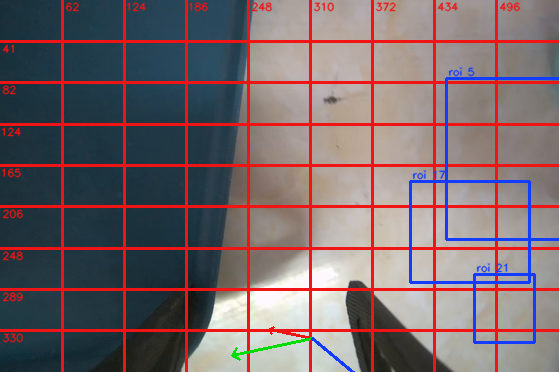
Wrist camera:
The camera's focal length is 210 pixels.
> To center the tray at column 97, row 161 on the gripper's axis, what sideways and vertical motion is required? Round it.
Left 7 centimeters / up 6 centimeters.
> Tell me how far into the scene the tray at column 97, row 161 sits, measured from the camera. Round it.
8 centimeters.
